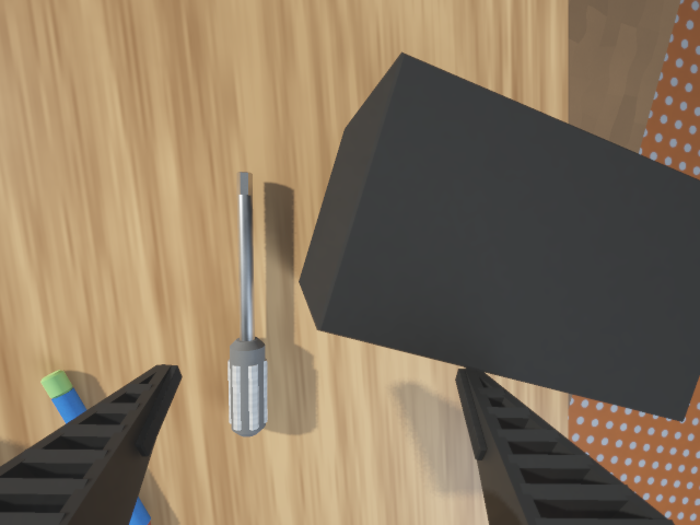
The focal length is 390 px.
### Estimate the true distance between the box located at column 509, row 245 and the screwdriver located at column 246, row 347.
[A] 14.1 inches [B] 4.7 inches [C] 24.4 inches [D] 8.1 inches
B

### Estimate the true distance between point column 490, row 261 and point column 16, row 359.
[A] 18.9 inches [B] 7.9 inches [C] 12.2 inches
B

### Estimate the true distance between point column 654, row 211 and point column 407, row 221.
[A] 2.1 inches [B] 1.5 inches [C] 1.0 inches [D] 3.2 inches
D

